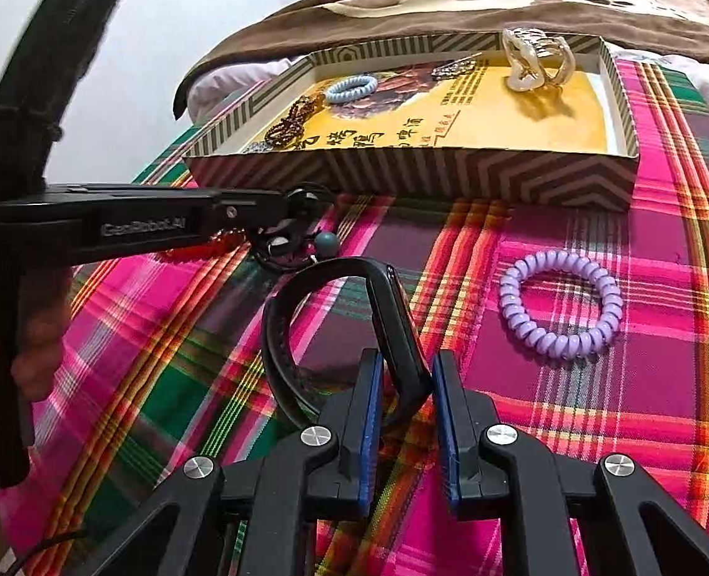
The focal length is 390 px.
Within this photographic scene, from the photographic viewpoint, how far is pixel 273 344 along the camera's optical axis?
13.5 centimetres

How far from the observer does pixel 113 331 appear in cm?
22.6

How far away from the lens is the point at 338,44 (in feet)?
2.103

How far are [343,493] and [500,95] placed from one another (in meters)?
0.299

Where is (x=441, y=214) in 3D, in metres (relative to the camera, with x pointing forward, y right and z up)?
(0.200, 0.047, 0.039)

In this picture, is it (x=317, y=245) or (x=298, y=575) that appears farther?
(x=317, y=245)

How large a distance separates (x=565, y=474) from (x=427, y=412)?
0.230 feet

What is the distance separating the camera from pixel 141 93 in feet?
3.957

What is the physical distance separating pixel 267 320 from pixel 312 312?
46 millimetres

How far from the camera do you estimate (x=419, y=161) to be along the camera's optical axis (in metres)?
0.192

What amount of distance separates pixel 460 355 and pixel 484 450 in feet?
0.236

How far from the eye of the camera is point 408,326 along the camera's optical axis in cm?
11.8

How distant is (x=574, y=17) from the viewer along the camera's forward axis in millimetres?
538

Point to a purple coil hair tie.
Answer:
[558, 310]

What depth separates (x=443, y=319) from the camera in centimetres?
15.8

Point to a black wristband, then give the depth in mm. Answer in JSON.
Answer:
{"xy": [282, 346], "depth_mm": 137}

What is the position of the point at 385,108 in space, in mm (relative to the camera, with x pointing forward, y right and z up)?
(297, 23, 150)

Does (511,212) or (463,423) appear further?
(511,212)
